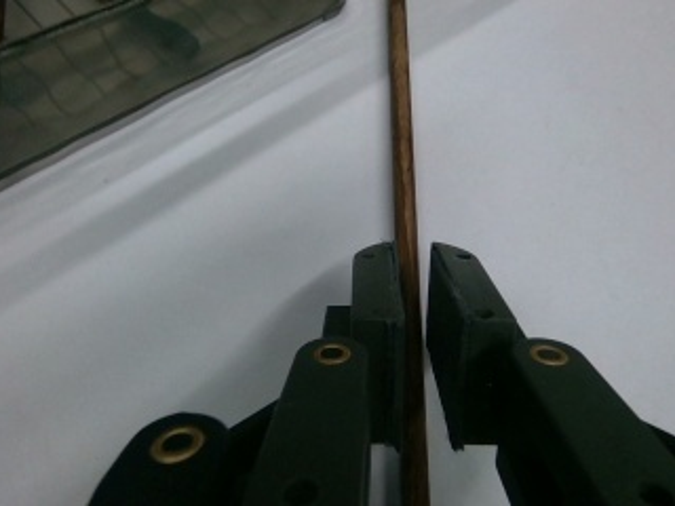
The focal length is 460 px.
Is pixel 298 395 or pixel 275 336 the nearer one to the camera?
pixel 298 395

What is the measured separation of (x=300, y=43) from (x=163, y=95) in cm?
4.9

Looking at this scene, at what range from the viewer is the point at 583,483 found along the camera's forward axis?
4.6 cm

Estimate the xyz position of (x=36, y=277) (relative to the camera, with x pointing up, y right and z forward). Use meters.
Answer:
(-0.006, -0.073, 0.117)

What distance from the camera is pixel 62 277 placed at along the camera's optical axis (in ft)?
0.385

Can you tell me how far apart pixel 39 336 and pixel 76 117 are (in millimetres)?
58

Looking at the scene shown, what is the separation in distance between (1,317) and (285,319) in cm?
6.6

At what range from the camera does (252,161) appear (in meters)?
0.135

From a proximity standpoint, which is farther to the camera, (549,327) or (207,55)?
(207,55)

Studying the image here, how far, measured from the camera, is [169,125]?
14.0 cm

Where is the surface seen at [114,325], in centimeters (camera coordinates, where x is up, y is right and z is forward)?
(-1.7, -5.2, 11.2)

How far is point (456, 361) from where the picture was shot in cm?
7.5

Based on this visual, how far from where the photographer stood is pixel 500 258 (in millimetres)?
123

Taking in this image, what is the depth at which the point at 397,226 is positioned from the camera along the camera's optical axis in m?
0.126

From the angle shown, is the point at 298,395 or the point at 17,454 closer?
the point at 298,395

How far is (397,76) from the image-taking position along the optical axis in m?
0.150

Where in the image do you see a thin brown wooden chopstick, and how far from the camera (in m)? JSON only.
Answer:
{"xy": [401, 135], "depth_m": 0.139}

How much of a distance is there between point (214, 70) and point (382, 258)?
0.092m
